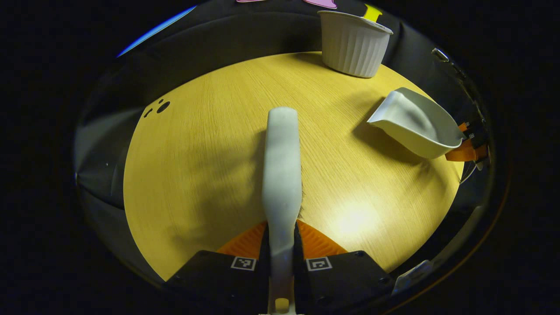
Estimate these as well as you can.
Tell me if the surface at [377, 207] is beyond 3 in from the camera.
yes

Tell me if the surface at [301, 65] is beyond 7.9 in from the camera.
yes

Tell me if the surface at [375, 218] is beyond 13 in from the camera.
no

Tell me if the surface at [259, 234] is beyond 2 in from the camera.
yes

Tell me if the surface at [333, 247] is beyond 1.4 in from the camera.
yes

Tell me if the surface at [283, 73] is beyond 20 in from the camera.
no

